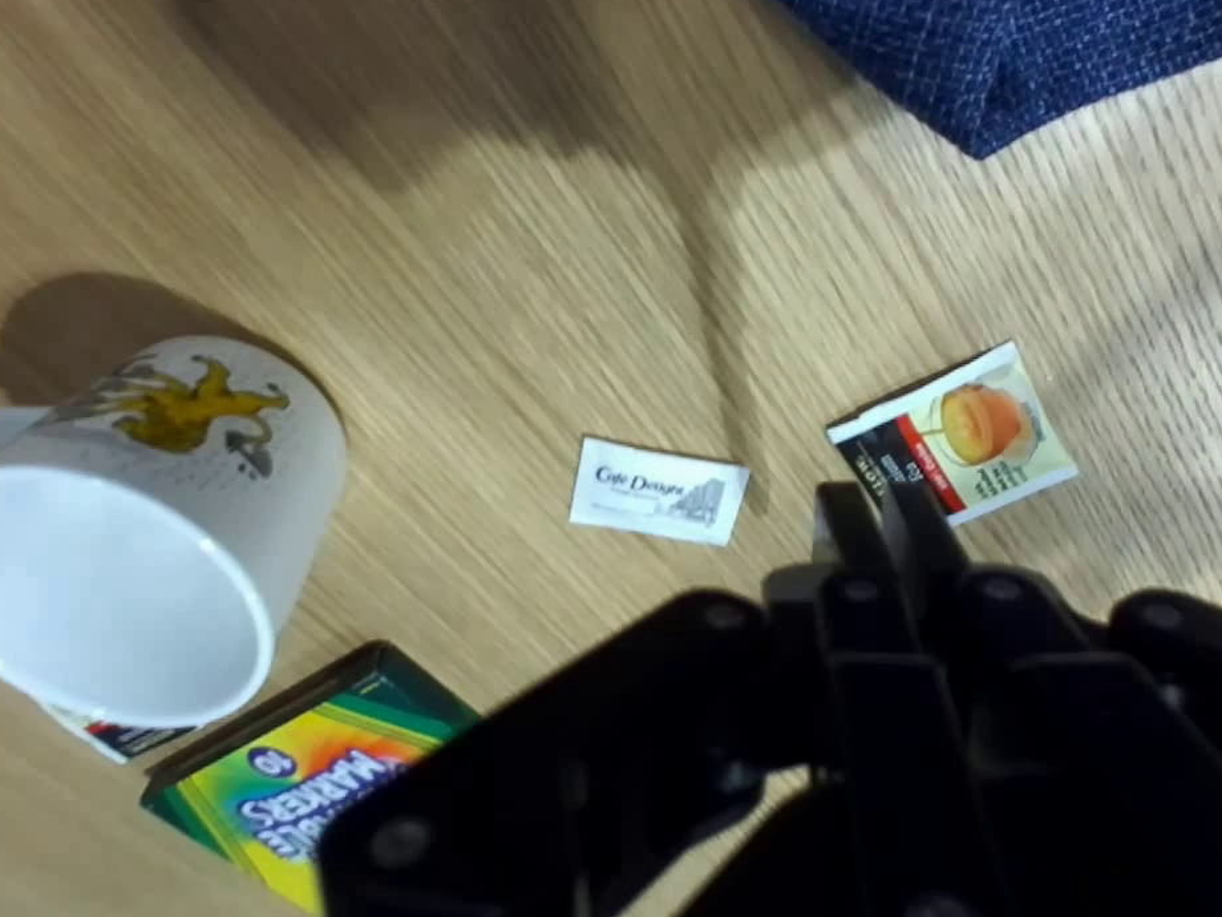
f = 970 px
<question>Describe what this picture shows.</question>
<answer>A black gripper reaches over a wooden table holding a white mug with a yellow creature on it, a box of markers, a small white Cafe Delight packet, a packet with a picture of orange fruit, and some dark blue fabric.</answer>
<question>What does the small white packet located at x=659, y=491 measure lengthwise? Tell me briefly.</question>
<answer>That's around 0.06 m.</answer>
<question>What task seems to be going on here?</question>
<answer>Picking up or moving a small packet</answer>
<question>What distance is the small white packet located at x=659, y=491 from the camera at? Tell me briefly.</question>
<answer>The small white packet located at x=659, y=491 sits about 0.33 m away.</answer>
